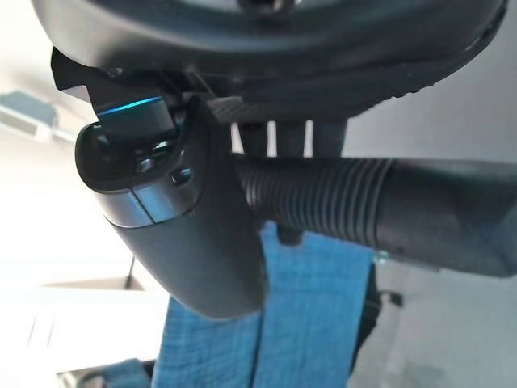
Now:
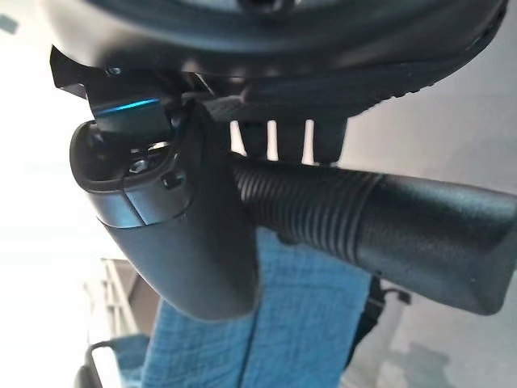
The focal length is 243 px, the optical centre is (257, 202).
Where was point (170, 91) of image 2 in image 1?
on the gripper
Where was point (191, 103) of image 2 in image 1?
on the gripper
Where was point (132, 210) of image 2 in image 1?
moved
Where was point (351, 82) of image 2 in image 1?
on the gripper
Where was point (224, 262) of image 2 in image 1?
on the gripper
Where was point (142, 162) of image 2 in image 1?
moved
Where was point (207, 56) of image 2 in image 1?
on the gripper
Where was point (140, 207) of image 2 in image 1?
moved
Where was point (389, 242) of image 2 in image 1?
on the gripper
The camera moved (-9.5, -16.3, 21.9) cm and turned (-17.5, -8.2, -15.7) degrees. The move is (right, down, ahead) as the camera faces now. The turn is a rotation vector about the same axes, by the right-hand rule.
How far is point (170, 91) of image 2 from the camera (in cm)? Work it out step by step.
Match in image 1: it moves with the camera, so can't triangulate
Depth ~ 6.0 cm
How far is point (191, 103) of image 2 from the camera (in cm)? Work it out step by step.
Match in image 1: it moves with the camera, so can't triangulate
Depth ~ 6.6 cm
